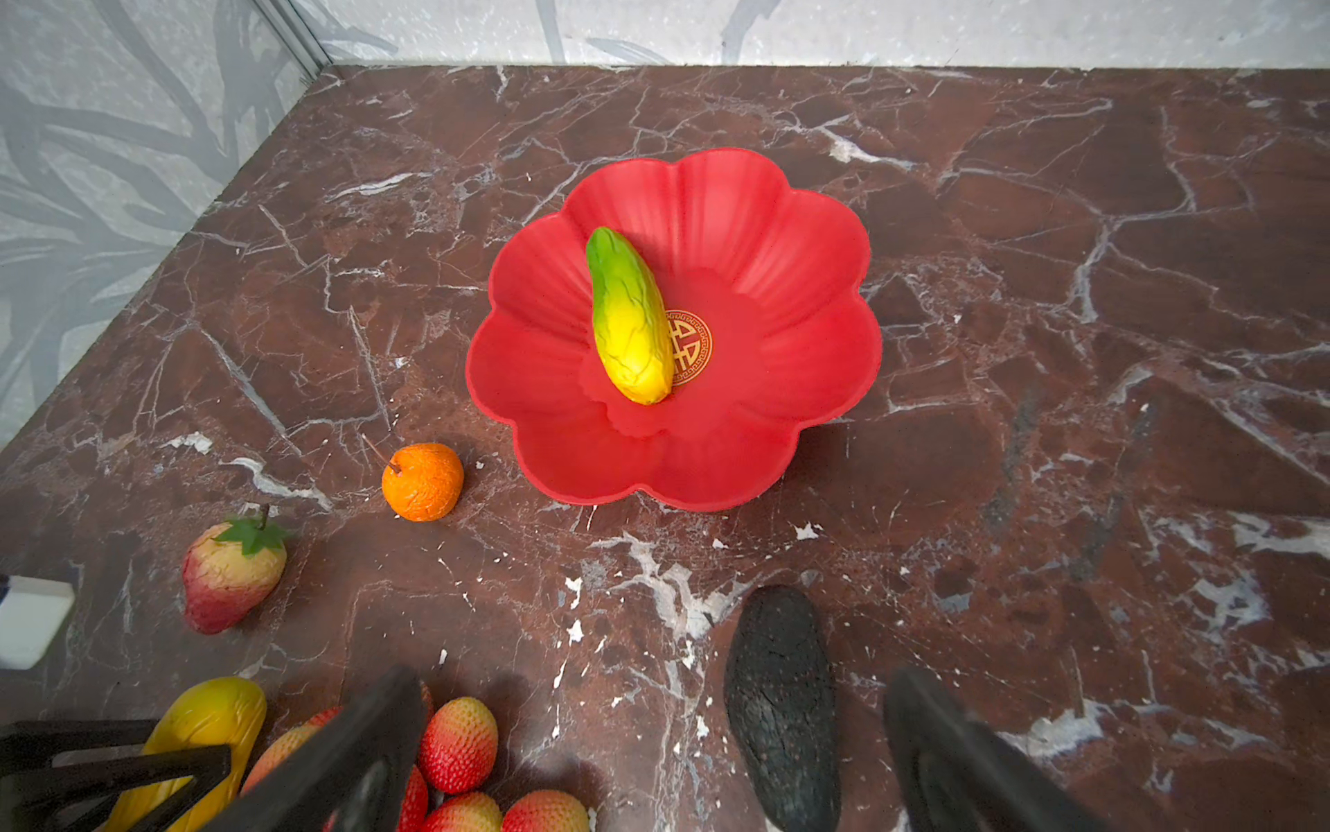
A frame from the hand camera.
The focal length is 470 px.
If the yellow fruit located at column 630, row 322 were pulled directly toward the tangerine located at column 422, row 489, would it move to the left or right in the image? left
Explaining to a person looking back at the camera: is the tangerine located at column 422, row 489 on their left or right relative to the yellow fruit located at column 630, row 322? right
